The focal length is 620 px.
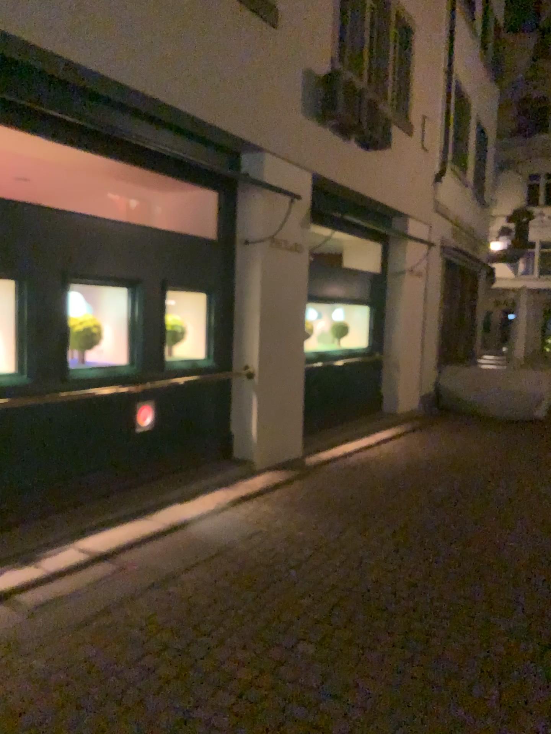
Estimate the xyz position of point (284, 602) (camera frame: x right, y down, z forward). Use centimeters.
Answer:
(5, 135, 344)

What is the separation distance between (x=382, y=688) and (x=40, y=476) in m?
2.70

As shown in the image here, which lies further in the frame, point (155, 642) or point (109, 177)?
point (109, 177)

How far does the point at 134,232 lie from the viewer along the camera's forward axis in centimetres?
493

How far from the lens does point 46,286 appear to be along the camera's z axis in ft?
13.9

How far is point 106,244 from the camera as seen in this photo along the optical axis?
4656 millimetres

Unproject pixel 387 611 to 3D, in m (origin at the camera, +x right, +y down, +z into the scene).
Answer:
(0.62, 1.38, 3.40)

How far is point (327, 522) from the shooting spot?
4.75 meters

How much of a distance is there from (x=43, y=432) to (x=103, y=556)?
1021mm

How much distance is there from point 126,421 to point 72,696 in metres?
2.65

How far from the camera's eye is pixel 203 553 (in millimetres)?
3998

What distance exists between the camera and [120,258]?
15.7 feet

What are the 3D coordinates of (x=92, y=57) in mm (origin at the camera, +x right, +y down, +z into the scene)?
(-1177, -1946, 3998)

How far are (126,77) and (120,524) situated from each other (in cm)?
309

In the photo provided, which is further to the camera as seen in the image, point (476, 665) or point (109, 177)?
point (109, 177)

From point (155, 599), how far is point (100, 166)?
3.12m

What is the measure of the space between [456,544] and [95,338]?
120 inches

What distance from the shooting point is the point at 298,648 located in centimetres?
299

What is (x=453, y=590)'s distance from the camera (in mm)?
3697

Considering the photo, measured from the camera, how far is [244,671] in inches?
109
